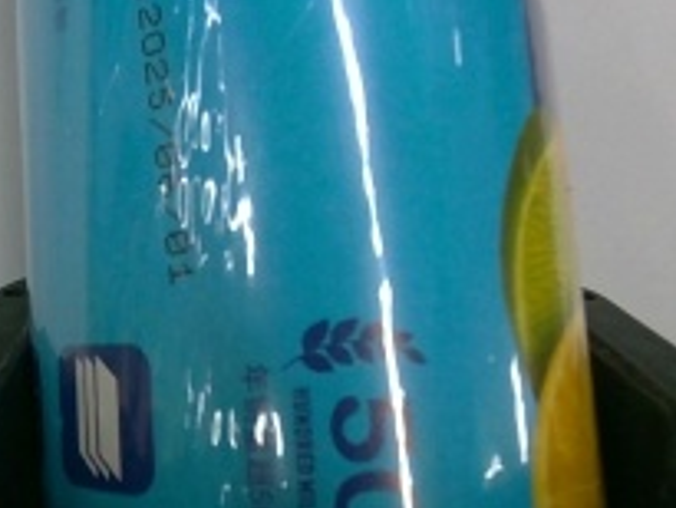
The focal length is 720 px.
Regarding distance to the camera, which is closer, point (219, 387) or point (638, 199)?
point (219, 387)

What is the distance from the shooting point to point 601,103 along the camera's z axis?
0.485 ft

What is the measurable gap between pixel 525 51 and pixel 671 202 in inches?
3.90

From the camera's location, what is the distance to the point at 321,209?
53 millimetres

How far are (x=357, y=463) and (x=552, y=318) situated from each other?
0.85 inches

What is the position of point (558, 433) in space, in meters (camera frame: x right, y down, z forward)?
(0.017, 0.014, 0.059)

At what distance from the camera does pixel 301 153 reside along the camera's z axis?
5.4 centimetres

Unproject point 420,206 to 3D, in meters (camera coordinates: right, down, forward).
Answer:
(0.006, -0.004, 0.055)

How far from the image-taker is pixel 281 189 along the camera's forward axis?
53mm

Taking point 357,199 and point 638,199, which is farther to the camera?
point 638,199

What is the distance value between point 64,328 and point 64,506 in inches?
0.59

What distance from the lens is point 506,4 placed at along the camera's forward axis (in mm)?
64

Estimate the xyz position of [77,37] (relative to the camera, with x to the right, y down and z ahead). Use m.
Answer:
(-0.022, -0.018, 0.059)

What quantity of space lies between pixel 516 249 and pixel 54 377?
40mm

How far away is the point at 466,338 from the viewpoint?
5.5 centimetres

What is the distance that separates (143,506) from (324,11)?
1.57 inches

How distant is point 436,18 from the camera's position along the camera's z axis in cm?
5.9

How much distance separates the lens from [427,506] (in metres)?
0.051

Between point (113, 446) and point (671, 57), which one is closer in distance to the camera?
point (113, 446)

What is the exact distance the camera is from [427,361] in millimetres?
53

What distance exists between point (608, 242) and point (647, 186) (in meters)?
0.015
